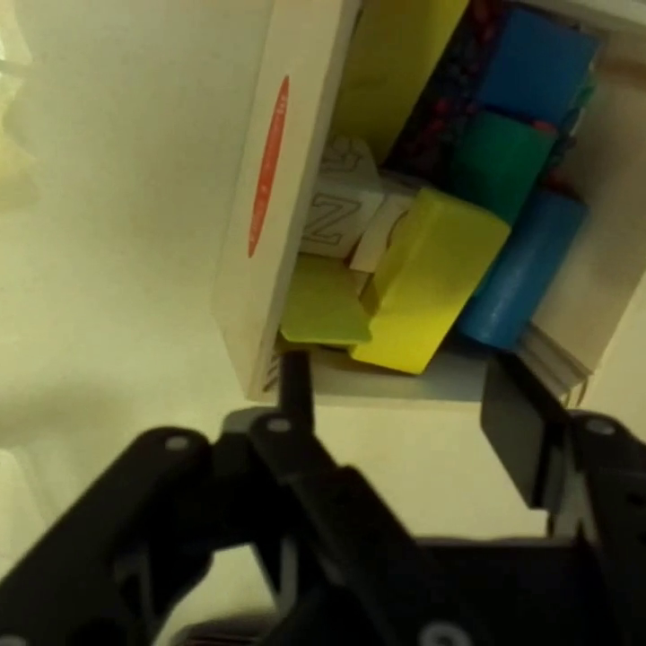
In terms of width, is the bright yellow block seen at (449, 239) larger than 0.6 in? Return a boolean. true
Which way along the image's horizontal axis does the bright yellow block seen at (449, 239) need to go to meet the white lettered block seen at (346, 196)? Reply with left or right. left
Horizontal position check: is the white lettered block seen at (346, 196) right or left of the blue cylinder in the image? left
Tell me whether the white lettered block seen at (346, 196) needs to go down or up in the image to reach the blue cylinder. down
